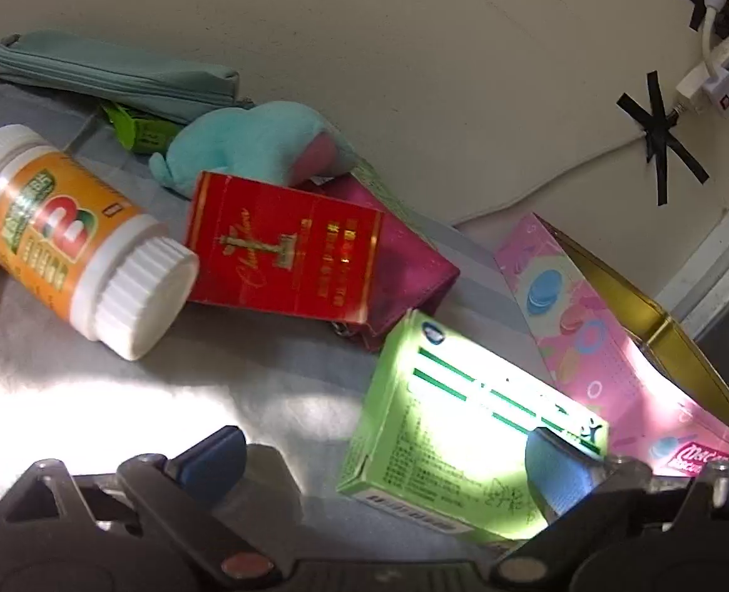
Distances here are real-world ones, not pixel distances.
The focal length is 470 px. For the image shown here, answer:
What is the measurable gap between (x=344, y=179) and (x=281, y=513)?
0.634ft

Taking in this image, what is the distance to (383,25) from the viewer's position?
1.223ft

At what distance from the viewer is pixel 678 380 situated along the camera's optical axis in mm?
515

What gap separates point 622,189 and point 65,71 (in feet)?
1.975

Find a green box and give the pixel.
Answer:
(459, 421)

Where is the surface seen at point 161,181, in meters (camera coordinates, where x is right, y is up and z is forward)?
(-0.118, 0.068, 0.250)

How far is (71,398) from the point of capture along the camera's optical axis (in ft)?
0.422

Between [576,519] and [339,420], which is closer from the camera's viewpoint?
[576,519]

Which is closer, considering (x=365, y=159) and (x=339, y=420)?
(x=339, y=420)

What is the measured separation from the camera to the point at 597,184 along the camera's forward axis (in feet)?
1.701

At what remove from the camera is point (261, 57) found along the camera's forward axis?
373 millimetres

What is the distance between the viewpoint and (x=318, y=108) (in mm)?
415

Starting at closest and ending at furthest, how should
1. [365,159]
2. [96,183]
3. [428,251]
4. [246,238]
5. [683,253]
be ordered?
[96,183]
[246,238]
[428,251]
[365,159]
[683,253]

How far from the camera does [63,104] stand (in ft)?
0.887

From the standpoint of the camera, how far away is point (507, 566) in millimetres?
58

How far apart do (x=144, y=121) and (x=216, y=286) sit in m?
0.149

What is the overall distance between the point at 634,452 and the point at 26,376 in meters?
0.352

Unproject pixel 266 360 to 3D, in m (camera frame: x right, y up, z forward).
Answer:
(-0.041, -0.027, 0.193)
